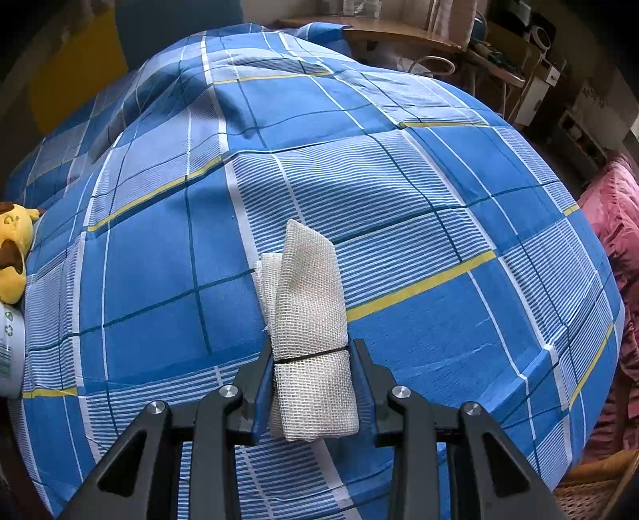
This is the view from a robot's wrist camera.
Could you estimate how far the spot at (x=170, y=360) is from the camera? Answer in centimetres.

About 13 cm.

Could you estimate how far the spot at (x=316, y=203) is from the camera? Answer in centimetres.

About 16 cm.

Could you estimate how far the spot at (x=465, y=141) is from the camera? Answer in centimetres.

About 21 cm.

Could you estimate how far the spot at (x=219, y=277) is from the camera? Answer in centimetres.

About 15 cm.

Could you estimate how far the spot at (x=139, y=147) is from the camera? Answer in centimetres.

About 22 cm.

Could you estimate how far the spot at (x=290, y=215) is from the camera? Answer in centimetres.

About 16 cm.

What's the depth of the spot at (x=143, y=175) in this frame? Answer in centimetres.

About 19 cm.

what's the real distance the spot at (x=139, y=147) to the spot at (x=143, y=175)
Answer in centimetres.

About 8 cm.

